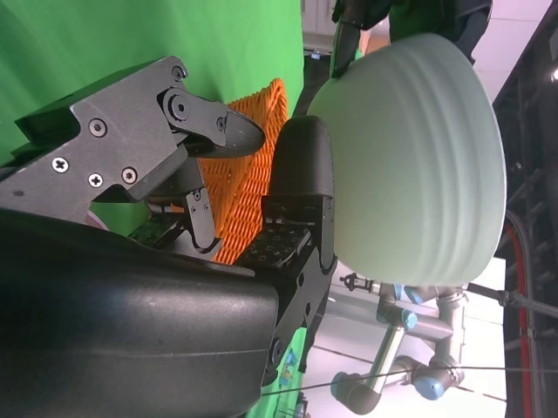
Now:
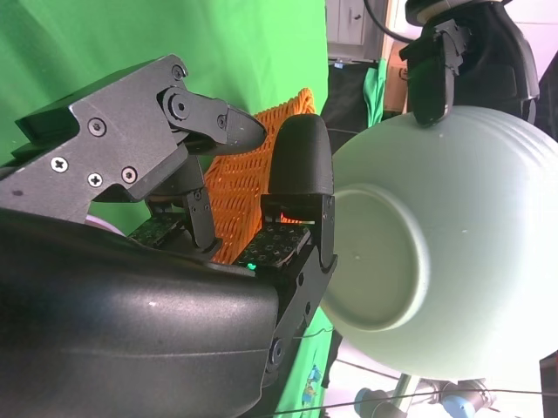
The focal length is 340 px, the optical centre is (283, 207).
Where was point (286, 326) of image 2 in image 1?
on the gripper
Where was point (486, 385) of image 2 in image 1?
[454, 363]
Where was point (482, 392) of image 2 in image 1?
[451, 370]
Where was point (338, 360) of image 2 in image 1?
[315, 346]
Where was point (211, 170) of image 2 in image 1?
hidden
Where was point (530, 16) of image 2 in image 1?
[499, 12]
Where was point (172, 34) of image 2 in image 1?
[144, 23]
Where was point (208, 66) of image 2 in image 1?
[182, 55]
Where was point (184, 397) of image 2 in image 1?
on the gripper
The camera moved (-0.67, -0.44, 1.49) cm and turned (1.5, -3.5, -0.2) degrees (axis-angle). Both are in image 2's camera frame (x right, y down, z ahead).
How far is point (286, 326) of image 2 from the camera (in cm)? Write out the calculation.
Match in image 1: it moves with the camera, so can't triangulate
Estimated depth ≈ 11.5 cm
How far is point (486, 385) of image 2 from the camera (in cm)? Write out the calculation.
Match in image 1: (454, 363)
Lens distortion: small
Without the rotation = (454, 363) rotated by (-1.5, 3.5, 0.2) degrees = (483, 380)
Disparity in y = 380 - 385 = -5 px, too small to triangulate
Estimated depth ≈ 145.1 cm
